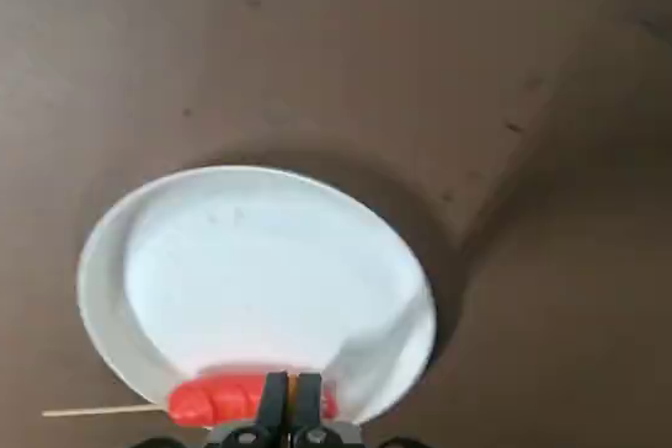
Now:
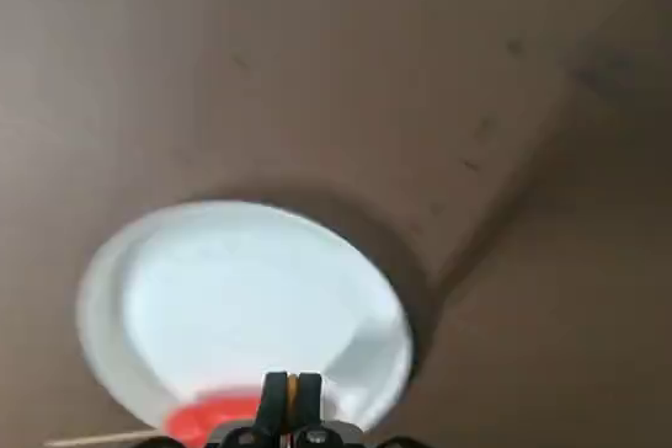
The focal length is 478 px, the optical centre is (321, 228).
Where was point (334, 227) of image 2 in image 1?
[356, 194]
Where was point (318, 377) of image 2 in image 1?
on the gripper
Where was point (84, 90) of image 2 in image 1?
[77, 35]
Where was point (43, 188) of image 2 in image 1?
[33, 148]
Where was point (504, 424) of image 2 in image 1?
[526, 405]
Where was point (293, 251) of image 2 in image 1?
[310, 221]
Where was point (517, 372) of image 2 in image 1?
[545, 352]
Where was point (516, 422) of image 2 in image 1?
[539, 404]
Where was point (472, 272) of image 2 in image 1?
[504, 246]
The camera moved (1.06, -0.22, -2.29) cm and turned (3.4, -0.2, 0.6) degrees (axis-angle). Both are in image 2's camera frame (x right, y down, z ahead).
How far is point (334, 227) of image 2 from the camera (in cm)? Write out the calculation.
Same point in image 1: (356, 194)
Lens distortion: small
Without the rotation = (356, 194) rotated by (-3.4, 0.2, -0.6) degrees = (357, 222)
Disparity in x = 357 − 334 = 23 px
Pixels from centre = 357 − 321 = 36 px
Depth = (focal length × move right − pixels from centre × move ahead) / disparity = (478 × 1.06 − 36 × (-2.29)) / 23 = (506.68 − (-82.44)) / 23 = 589.12 / 23 = 25.6 cm
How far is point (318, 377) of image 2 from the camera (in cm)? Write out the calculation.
Same point in image 1: it moves with the camera, so can't triangulate
Depth ≈ 14.9 cm
